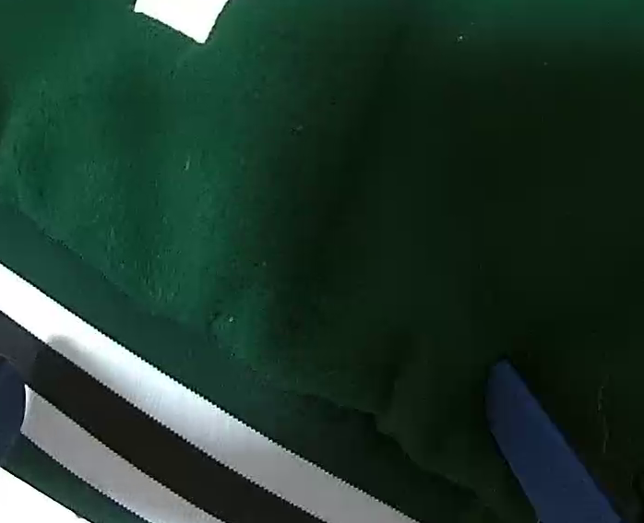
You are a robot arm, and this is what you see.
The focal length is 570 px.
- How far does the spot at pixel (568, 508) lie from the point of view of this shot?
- Roughly 3.1 in from the viewpoint.
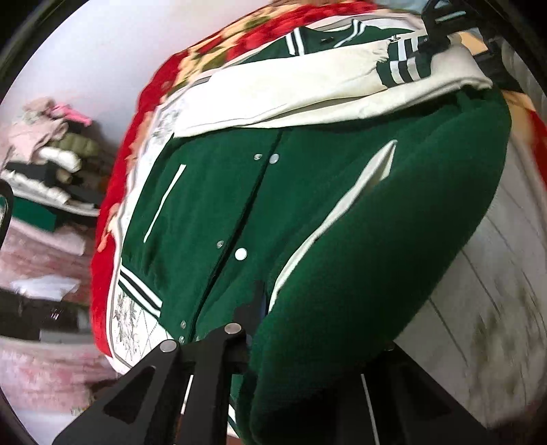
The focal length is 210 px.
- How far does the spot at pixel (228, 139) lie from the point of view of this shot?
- Roughly 10.3 in from the viewpoint.
